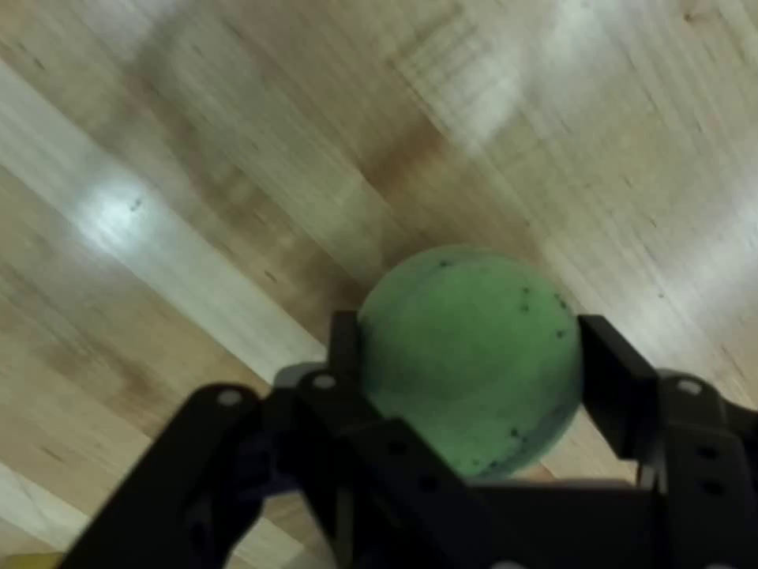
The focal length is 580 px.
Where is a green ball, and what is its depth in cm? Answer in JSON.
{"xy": [467, 371], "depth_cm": 14.2}
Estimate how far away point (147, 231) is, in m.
0.190
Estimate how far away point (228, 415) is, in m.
0.106
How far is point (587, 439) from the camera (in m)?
0.236
